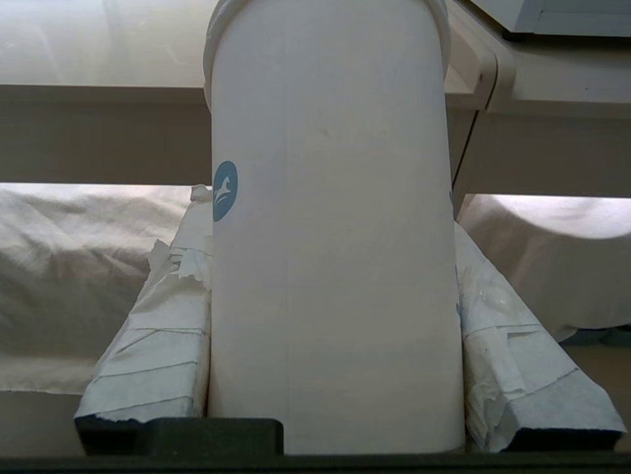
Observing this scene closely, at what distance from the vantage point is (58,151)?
38.6cm

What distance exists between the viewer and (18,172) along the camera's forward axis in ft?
1.317

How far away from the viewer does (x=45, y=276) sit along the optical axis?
0.651 metres

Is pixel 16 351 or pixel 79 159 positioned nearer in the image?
pixel 79 159

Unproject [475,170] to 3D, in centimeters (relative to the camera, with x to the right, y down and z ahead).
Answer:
(15.6, -6.5, 43.0)

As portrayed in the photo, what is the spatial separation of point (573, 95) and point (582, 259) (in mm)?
367

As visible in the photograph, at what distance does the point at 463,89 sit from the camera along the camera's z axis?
0.366m

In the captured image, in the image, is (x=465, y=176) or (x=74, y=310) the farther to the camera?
(x=74, y=310)

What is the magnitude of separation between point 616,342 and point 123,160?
0.862 meters

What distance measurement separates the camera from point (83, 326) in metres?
0.680

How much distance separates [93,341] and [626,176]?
2.482ft

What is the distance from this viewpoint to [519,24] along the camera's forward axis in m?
0.446

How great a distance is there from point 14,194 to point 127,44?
16.67 inches

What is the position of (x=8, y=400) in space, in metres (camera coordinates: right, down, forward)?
(-0.542, 0.289, 0.711)

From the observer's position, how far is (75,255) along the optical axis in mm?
645

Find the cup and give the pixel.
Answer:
(328, 216)

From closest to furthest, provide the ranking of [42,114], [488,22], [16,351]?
1. [42,114]
2. [488,22]
3. [16,351]

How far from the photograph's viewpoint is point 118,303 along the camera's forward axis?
2.181 feet
